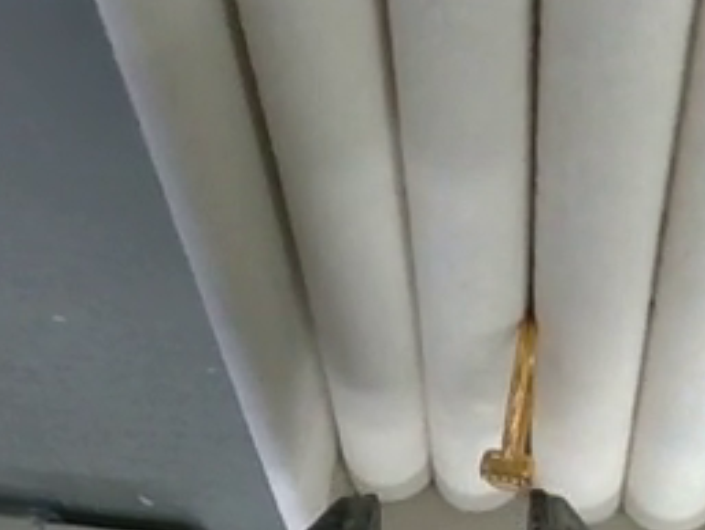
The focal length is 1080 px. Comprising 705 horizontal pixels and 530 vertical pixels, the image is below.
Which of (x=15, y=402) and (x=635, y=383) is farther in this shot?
(x=15, y=402)

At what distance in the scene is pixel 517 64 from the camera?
114 millimetres

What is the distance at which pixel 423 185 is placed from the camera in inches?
5.06

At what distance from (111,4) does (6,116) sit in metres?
0.06

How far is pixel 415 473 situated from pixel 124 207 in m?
0.06

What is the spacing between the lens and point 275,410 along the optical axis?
14.5cm

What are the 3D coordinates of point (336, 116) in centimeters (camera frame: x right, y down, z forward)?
(-0.2, -1.6, 12.4)

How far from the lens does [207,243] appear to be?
0.398 ft

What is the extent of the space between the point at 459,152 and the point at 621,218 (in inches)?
0.82

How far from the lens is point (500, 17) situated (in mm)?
110

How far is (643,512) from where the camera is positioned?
167 mm

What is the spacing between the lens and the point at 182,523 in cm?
24.6

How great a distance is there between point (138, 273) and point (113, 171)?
22 millimetres

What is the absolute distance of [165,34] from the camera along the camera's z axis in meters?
0.11

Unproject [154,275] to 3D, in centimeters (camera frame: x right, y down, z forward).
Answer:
(-3.2, 0.2, 17.8)

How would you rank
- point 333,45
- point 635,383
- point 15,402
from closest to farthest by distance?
1. point 333,45
2. point 635,383
3. point 15,402

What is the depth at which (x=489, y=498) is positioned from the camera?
0.17 meters

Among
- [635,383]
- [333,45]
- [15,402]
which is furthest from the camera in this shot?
[15,402]

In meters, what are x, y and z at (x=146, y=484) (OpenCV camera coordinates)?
(-0.045, 0.048, 0.235)

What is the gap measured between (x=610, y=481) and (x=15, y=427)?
0.420 ft

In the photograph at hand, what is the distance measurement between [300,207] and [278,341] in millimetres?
19
